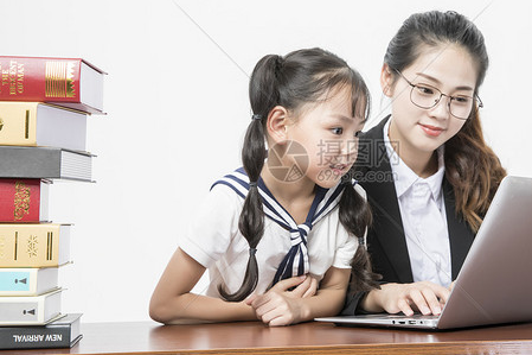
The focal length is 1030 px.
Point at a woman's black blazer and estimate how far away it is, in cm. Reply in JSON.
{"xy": [390, 216], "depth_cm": 186.3}
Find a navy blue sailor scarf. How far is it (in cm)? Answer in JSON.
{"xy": [287, 221], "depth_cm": 166.5}
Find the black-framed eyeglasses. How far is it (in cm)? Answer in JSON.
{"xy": [436, 95], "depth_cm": 184.9}
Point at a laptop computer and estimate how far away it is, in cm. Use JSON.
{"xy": [519, 257], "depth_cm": 136.9}
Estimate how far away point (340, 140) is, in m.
1.67
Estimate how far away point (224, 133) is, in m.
2.44
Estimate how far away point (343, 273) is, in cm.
170.1
